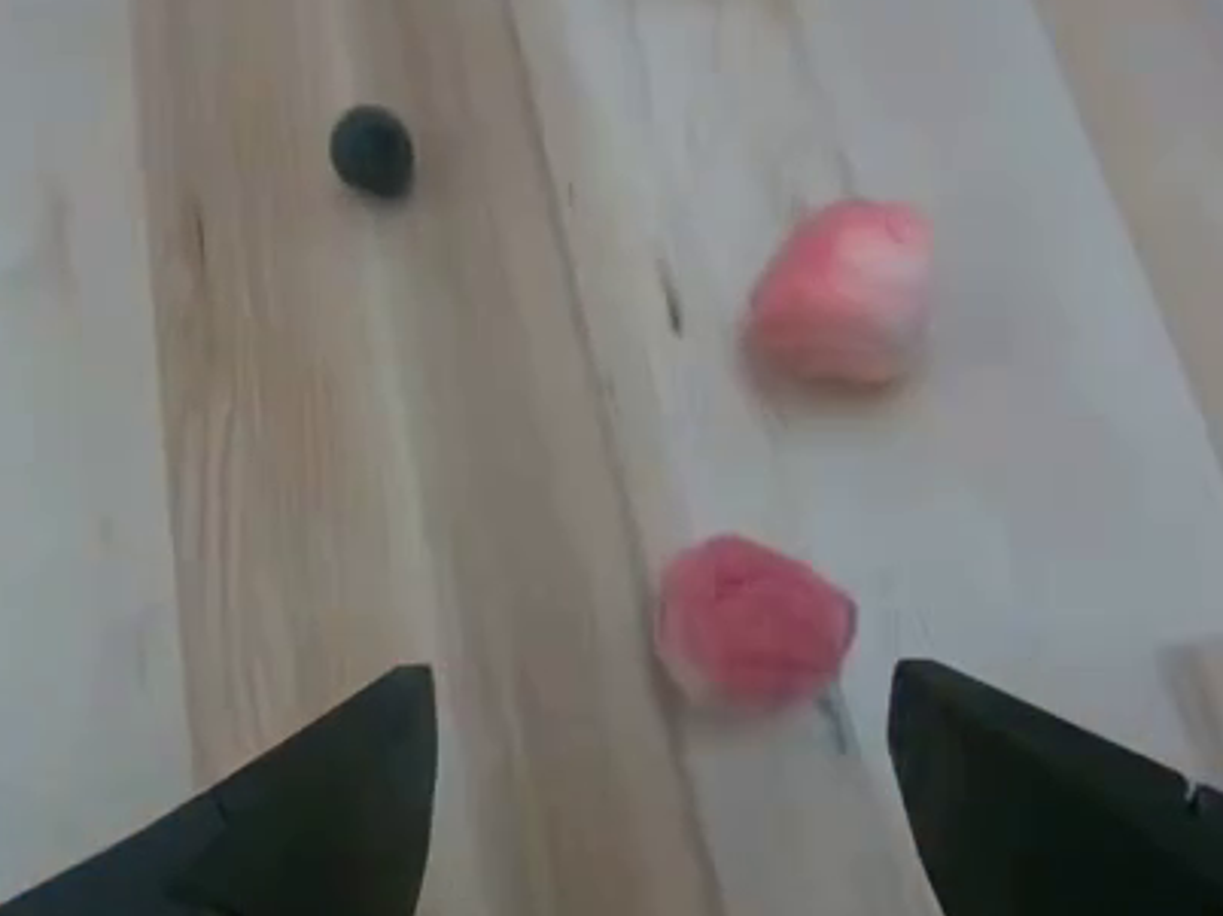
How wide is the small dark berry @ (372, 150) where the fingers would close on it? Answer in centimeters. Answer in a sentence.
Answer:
My estimate is 1.5 cm.
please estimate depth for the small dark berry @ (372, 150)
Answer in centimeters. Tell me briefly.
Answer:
About 18.0 cm.
